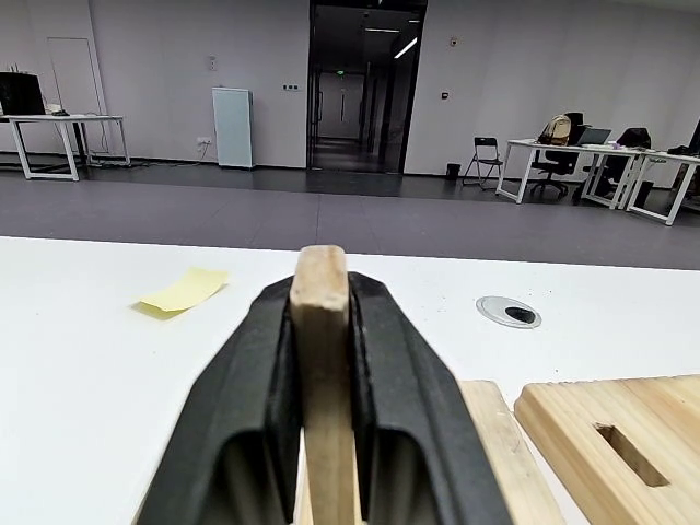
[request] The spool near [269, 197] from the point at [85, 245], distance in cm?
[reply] no spool visible
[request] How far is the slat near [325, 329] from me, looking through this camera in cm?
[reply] 6.9 cm
